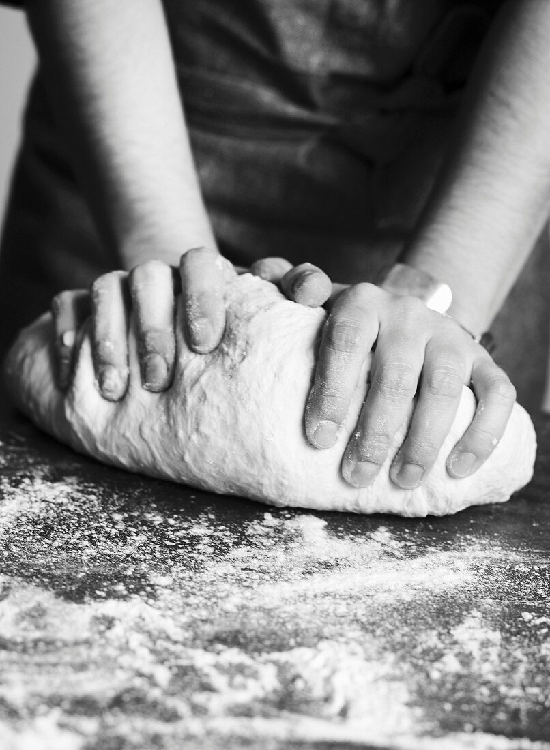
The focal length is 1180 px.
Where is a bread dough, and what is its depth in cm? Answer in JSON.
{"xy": [247, 417], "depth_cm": 52.3}
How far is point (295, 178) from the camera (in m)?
0.728
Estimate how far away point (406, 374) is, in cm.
50.8
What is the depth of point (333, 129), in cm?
71.7
